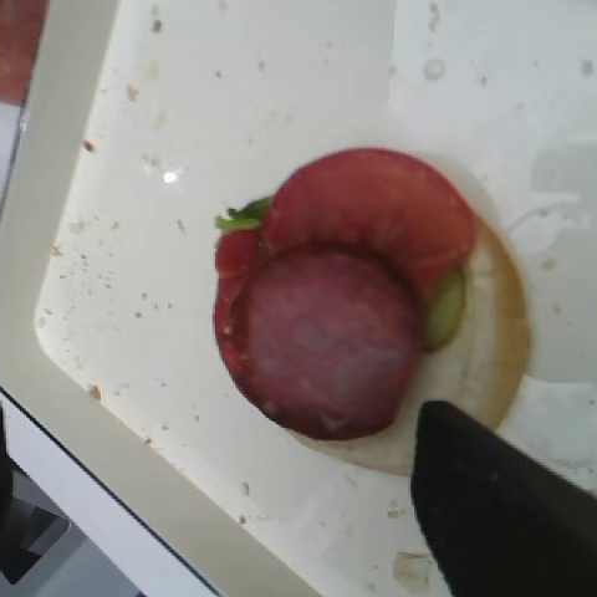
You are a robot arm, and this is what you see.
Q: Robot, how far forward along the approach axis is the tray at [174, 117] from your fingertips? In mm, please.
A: About 125 mm, forward only.
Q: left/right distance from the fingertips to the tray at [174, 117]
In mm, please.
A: It's 13 mm left.
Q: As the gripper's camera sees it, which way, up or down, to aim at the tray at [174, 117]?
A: Move the hand up.
